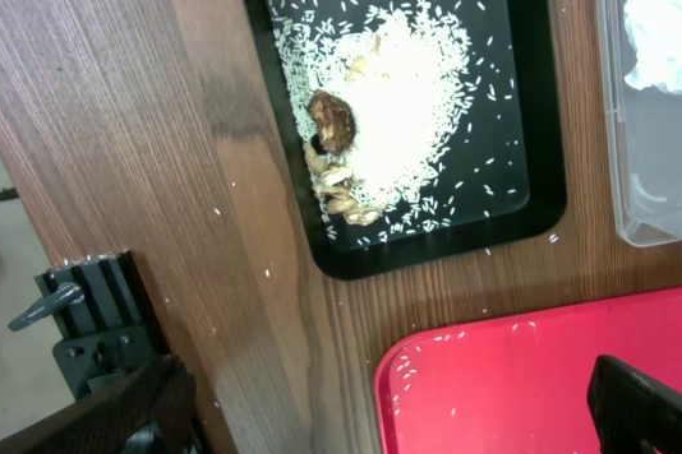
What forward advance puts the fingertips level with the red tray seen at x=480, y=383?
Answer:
Roughly 20.9 cm
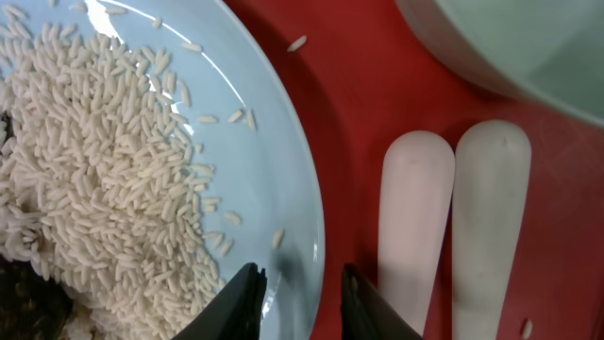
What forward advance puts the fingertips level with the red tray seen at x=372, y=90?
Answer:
Roughly 3.1 cm
